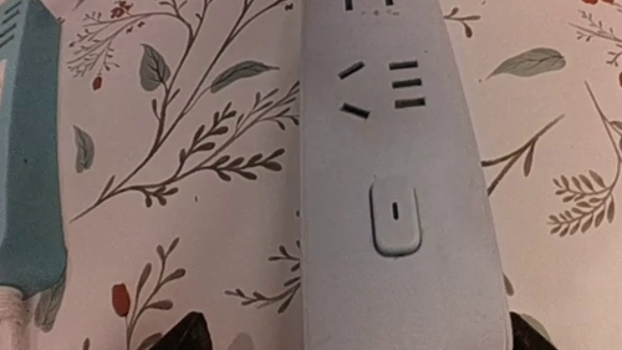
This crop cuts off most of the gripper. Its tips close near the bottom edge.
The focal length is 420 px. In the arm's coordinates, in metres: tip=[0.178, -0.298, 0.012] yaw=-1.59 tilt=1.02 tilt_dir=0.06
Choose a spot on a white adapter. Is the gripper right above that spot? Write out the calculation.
White adapter: pixel (408, 314)
Spot straight below the gripper: (352, 340)
Offset right in the image ≈ 0.013 m
Offset up in the image ≈ 0.004 m
Image right, in the arm's axes = (cos(yaw), sin(yaw)) = (cos(-1.59), sin(-1.59)) = (-0.019, -1.000)
Image up, in the arm's axes = (-sin(yaw), cos(yaw)) = (1.000, -0.019)
Move = offset right × image right + offset up × image up = 0.013 × (-0.019, -1.000) + 0.004 × (1.000, -0.019) = (0.004, -0.013) m
New position = tip + move = (0.178, -0.298) + (0.004, -0.013) = (0.182, -0.311) m
Distance to move = √(0.004² + (-0.013)²) = 0.014 m
Lined up (within 0.02 m)? 0.014 < 0.02, so yes
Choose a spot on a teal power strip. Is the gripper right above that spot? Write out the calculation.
Teal power strip: pixel (10, 233)
Spot straight below the gripper: (352, 340)
Offset right in the image ≈ -0.107 m
Offset up in the image ≈ 0.018 m
Image right, in the arm's axes = (cos(yaw), sin(yaw)) = (cos(-1.59), sin(-1.59)) = (-0.019, -1.000)
Image up, in the arm's axes = (-sin(yaw), cos(yaw)) = (1.000, -0.019)
Move = offset right × image right + offset up × image up = -0.107 × (-0.019, -1.000) + 0.018 × (1.000, -0.019) = (0.020, 0.107) m
New position = tip + move = (0.178, -0.298) + (0.020, 0.107) = (0.198, -0.191) m
Distance to move = √(0.020² + 0.107²) = 0.109 m
Lined up (within 0.02 m)? 0.109 ≥ 0.02, so no
